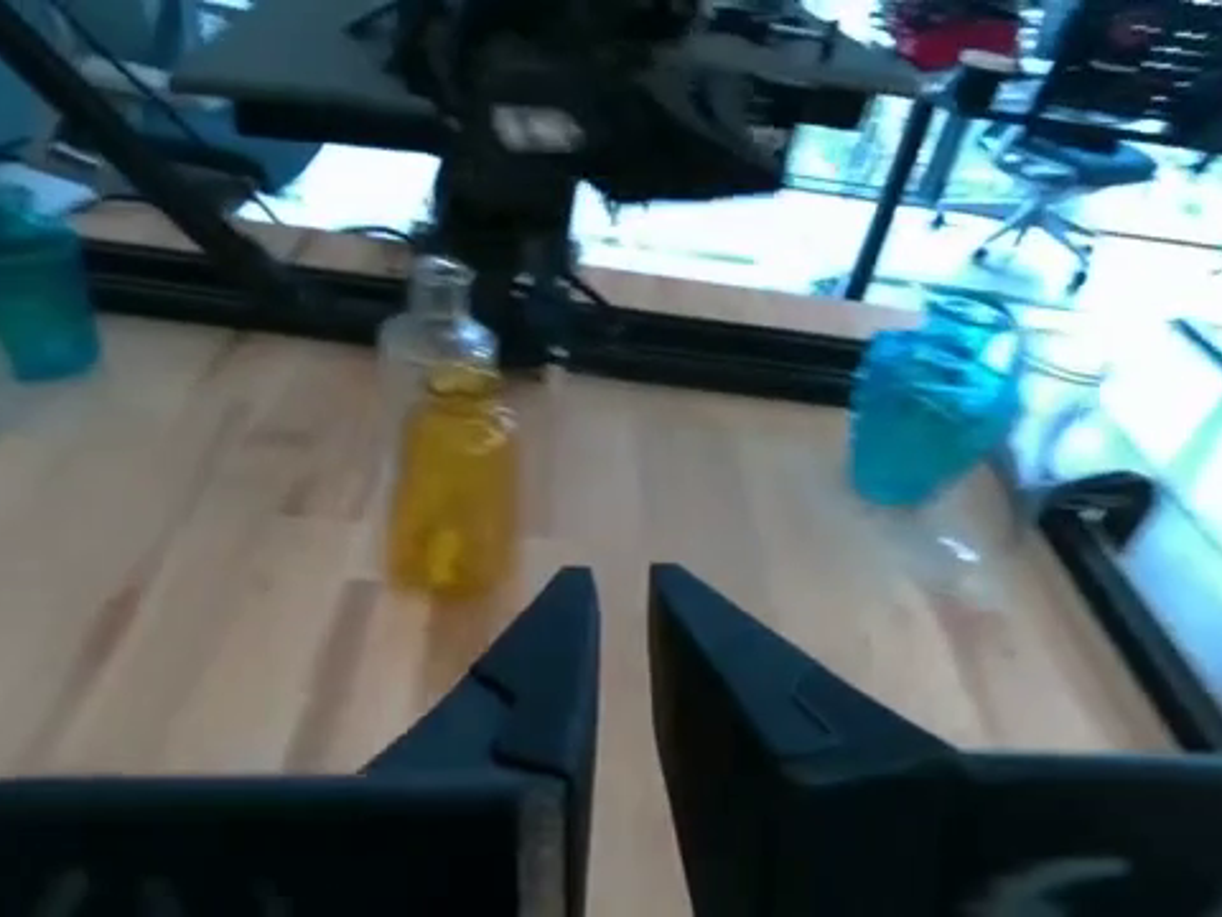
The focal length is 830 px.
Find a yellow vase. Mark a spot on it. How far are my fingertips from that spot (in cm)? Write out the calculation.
Where the fingertips would meet: pixel (625, 600), depth ≈ 10.9 cm
Yellow vase: pixel (454, 523), depth ≈ 39.1 cm
Forward = object depth - fingertip depth = 39.1 - 10.9 = 28.2 cm
Right of the fingertips ≈ -5.3 cm
Down from the fingertips ≈ 1.2 cm
Distance = √(forward² + right² + down²) = √(28.2² + (-5.3)² + 1.2²) = 28.7 cm
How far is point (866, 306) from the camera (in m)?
0.72
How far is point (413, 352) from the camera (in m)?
0.42
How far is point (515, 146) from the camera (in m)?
0.36
